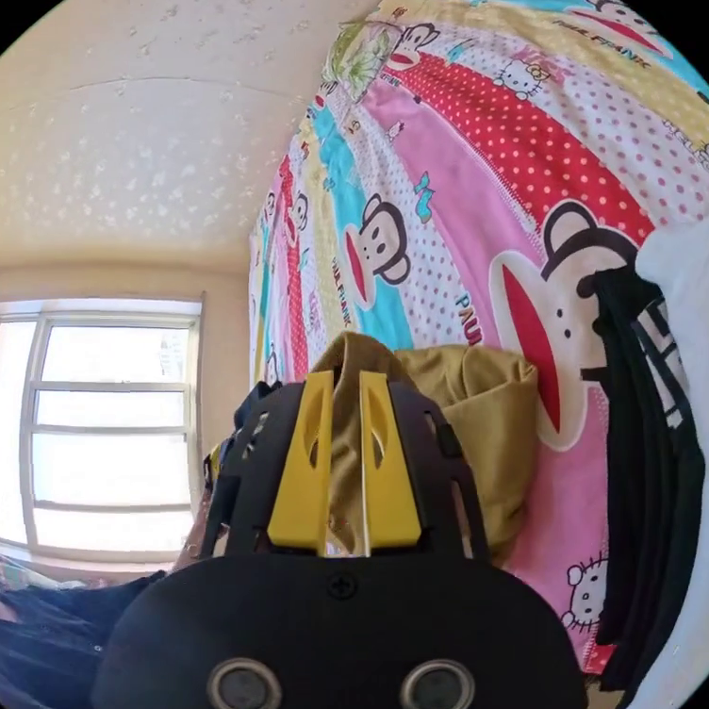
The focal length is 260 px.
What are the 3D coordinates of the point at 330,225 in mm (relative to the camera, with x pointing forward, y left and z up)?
(581, 53, 300)

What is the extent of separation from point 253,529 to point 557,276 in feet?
0.900

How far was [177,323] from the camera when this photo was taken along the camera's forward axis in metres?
1.646

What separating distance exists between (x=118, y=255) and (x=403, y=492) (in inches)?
84.44

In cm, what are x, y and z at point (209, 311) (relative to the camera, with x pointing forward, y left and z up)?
(157.7, 94.2, 29.7)

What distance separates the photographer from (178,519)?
126.5 centimetres

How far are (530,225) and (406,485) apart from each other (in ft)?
0.886

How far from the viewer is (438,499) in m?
0.064

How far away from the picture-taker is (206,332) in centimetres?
152.5

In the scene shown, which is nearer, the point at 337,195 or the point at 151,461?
the point at 337,195

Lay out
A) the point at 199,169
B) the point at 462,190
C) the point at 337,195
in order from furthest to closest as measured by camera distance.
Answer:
the point at 199,169 > the point at 337,195 > the point at 462,190

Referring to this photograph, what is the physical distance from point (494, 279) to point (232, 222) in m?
1.576

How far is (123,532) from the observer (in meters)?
1.048

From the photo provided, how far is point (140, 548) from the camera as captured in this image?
1.062 meters

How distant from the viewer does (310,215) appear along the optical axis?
699 millimetres

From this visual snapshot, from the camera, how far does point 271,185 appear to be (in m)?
1.185

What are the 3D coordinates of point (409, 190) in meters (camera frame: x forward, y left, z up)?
(0.366, -0.086, 0.253)

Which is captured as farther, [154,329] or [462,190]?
[154,329]

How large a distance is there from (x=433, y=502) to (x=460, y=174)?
36.5cm

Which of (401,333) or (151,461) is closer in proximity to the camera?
(401,333)

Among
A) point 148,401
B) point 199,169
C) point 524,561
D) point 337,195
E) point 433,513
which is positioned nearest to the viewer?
point 433,513

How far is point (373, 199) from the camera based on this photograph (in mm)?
444

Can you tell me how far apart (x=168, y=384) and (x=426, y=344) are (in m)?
1.759
